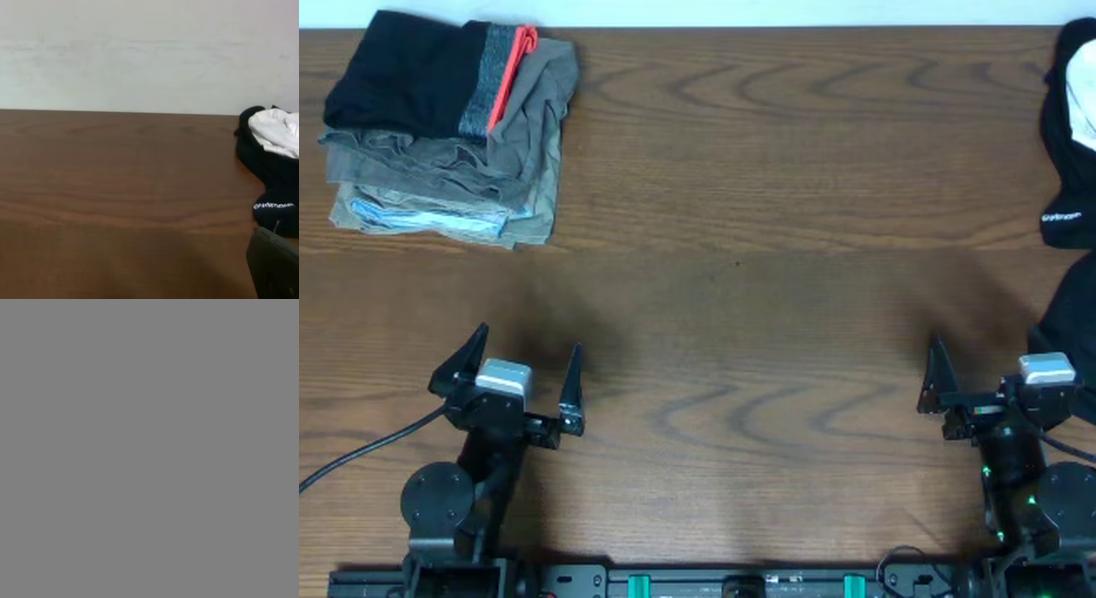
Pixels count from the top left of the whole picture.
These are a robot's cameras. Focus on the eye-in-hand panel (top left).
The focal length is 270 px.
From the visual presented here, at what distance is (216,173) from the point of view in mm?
429

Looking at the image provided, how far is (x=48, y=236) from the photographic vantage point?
0.978 feet

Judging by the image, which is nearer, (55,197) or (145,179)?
(55,197)

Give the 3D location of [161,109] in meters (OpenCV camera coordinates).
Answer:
(0.025, -0.091, 0.615)

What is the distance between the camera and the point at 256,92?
601 millimetres

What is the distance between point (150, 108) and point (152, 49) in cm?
12.8

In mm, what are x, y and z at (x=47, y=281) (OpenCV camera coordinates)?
(-99, 129, 252)

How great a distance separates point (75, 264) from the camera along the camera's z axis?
27.0cm

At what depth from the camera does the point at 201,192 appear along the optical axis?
1.274 feet

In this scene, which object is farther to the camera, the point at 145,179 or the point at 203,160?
the point at 203,160

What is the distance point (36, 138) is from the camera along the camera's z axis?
491 millimetres

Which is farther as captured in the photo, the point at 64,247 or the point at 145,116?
the point at 145,116

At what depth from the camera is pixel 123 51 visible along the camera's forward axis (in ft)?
1.799

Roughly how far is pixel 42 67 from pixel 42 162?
249mm

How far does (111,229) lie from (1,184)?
18.3 centimetres

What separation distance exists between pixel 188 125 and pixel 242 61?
0.166m

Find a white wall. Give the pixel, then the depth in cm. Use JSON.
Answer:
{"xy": [118, 50], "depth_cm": 54.6}

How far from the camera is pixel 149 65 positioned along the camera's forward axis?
0.563 meters
